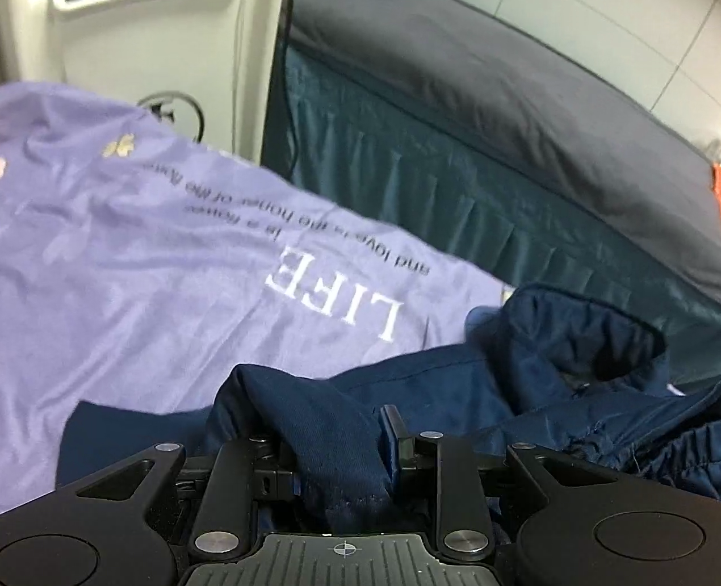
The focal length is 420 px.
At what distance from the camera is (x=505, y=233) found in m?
0.758

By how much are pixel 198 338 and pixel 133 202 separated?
5.27 inches

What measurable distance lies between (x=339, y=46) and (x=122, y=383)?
79.0 cm

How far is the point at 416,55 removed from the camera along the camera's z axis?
2.287ft

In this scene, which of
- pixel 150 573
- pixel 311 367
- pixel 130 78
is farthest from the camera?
pixel 130 78

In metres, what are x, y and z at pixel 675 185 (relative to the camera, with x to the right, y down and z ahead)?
(0.612, -0.218, 0.623)

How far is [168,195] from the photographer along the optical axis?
30.6cm

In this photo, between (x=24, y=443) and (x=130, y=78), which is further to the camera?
(x=130, y=78)

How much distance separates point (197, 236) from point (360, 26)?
26.90 inches

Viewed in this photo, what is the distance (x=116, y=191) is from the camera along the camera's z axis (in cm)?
29.5

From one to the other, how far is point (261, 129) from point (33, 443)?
1.797 ft

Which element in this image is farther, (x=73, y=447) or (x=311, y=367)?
(x=311, y=367)

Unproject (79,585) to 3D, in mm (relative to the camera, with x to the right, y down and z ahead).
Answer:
(-40, 41, 39)

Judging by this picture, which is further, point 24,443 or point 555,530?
point 24,443

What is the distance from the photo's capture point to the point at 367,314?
29.5 cm

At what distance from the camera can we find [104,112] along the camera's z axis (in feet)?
1.087

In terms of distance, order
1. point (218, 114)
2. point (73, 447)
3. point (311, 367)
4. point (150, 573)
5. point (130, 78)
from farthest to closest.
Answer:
1. point (218, 114)
2. point (130, 78)
3. point (311, 367)
4. point (73, 447)
5. point (150, 573)

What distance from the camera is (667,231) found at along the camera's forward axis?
593 mm

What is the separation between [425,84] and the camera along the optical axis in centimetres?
70.4

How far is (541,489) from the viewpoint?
0.070 metres

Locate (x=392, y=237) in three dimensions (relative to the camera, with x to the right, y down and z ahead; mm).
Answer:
(26, -46, 341)

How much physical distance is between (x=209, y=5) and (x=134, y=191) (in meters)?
0.293

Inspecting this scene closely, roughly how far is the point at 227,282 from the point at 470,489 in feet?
0.778
